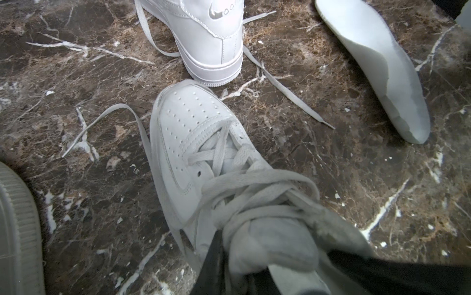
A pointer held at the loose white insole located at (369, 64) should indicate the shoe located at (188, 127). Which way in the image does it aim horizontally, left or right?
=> Left
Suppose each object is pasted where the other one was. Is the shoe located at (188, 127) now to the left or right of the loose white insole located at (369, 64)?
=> Right
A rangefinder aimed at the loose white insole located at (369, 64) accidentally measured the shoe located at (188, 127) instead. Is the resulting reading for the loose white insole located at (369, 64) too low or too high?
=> Too low
